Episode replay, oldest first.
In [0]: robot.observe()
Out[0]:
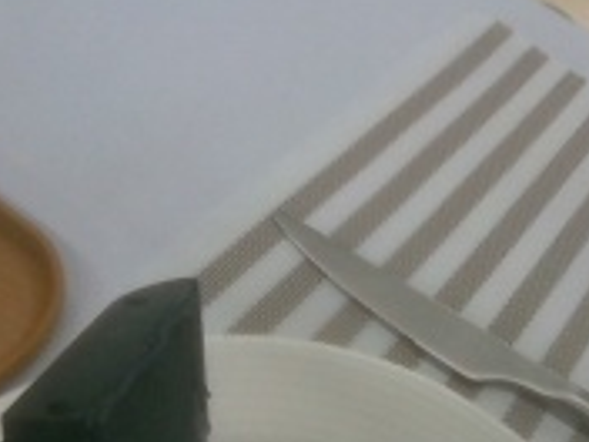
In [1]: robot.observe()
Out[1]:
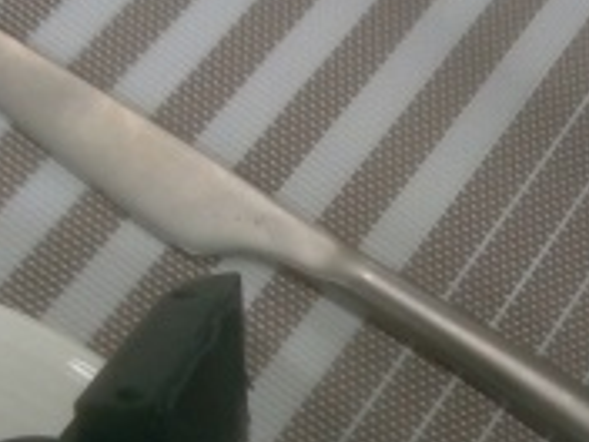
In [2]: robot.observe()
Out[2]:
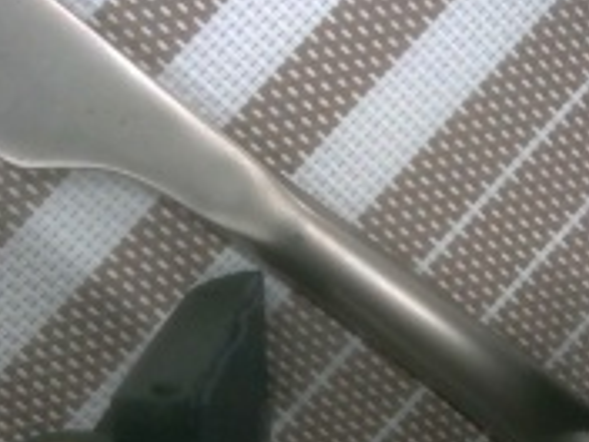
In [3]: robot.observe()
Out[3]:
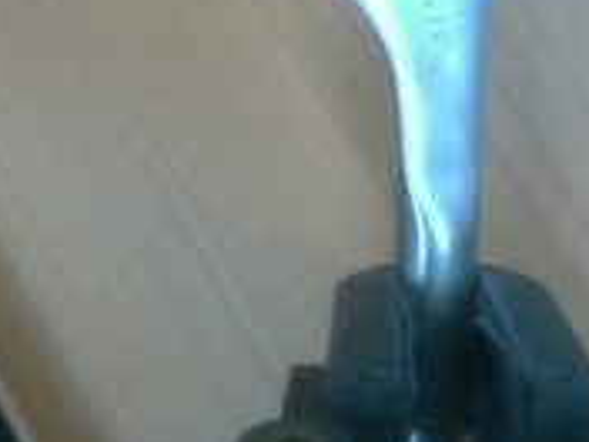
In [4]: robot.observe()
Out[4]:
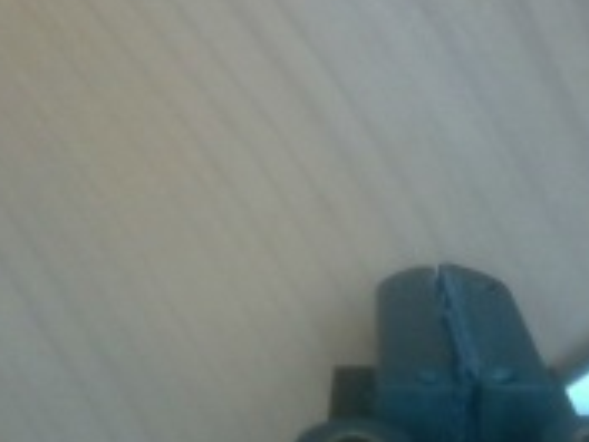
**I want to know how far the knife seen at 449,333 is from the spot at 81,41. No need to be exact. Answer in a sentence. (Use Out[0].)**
I'd say 20 cm.

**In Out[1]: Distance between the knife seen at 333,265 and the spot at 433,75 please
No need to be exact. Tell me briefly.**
Looks like 6 cm.

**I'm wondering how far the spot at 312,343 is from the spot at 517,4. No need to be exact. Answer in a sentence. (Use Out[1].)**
I get 11 cm.

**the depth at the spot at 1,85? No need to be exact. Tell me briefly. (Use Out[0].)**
Around 31 cm.

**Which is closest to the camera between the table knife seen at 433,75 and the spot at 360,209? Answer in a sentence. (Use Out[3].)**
The table knife seen at 433,75 is closer.

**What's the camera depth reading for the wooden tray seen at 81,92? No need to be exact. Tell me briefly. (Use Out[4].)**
Somewhere near 13 cm.

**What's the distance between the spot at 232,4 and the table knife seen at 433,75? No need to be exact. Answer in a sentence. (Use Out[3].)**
My estimate is 7 cm.

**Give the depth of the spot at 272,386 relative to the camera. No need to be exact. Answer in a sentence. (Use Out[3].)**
It's 13 cm away.

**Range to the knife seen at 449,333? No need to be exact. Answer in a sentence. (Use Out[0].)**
The depth is 26 cm.

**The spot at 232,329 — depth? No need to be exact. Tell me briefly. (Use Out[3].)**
14 cm or so.

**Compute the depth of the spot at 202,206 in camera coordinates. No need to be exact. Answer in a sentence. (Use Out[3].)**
I'd say 14 cm.

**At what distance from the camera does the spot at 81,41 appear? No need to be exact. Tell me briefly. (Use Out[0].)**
Approximately 33 cm.

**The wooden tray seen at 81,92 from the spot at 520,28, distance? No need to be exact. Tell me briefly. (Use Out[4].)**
approx 7 cm

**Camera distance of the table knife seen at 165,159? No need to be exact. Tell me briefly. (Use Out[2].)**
Roughly 11 cm from the viewpoint.

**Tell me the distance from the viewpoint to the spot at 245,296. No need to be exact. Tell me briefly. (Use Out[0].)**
Approximately 26 cm.

